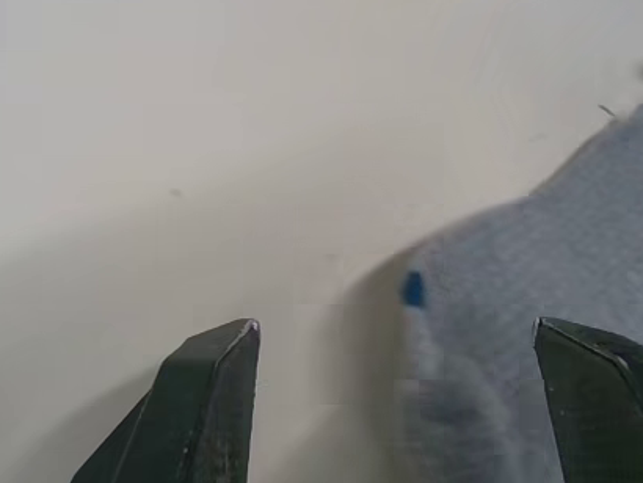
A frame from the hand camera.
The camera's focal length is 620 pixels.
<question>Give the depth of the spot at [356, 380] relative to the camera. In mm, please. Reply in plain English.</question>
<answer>Looking through the camera, the spot at [356, 380] is about 126 millimetres away.</answer>
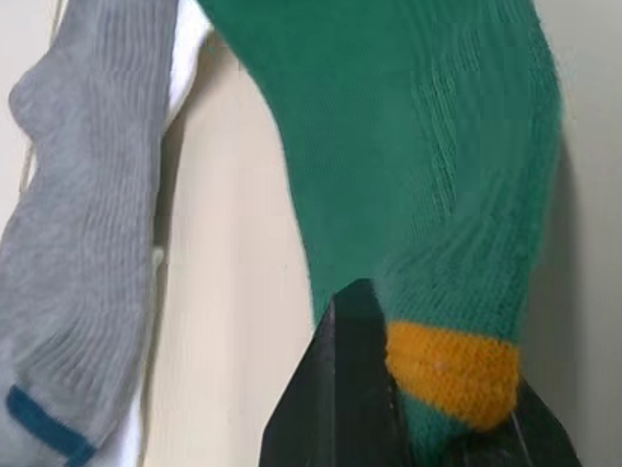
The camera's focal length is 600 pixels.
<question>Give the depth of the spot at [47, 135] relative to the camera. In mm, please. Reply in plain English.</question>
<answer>Looking through the camera, the spot at [47, 135] is about 235 millimetres away.</answer>
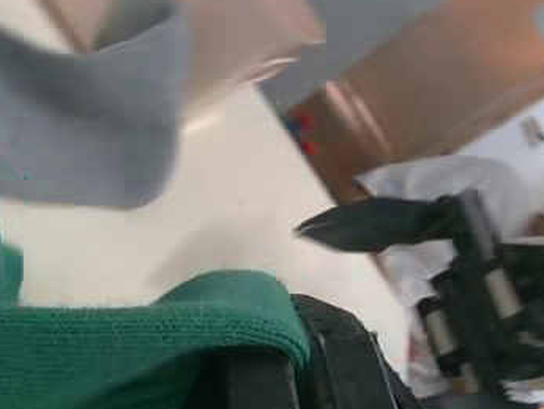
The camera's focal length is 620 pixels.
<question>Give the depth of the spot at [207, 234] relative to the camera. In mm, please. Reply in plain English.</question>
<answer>Looking through the camera, the spot at [207, 234] is about 316 millimetres away.</answer>
